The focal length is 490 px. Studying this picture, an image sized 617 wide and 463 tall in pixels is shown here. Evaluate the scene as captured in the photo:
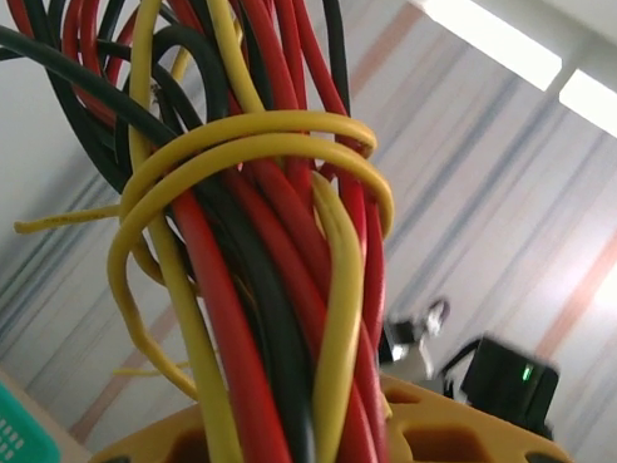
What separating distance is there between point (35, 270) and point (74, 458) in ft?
1.085

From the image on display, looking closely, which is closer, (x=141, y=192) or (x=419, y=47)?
(x=141, y=192)

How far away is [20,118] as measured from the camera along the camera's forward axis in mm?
711

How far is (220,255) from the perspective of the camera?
7.0 cm

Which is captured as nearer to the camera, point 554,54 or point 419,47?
point 419,47

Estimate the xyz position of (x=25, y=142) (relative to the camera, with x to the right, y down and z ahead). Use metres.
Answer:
(-0.436, -0.137, 0.753)

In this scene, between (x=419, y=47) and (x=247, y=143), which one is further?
(x=419, y=47)

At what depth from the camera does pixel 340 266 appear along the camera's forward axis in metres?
0.068

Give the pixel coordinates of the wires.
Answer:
(260, 231)

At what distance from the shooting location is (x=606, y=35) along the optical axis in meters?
2.149

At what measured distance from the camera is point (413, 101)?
86.6cm

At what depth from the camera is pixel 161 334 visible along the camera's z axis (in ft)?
2.769

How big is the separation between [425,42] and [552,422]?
68.1 centimetres

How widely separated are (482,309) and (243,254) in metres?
0.803

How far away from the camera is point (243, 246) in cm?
7.0

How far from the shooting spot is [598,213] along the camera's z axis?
0.810 m

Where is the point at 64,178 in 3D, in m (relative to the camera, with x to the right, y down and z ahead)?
(-0.442, -0.096, 0.888)

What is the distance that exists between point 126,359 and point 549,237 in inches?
29.42
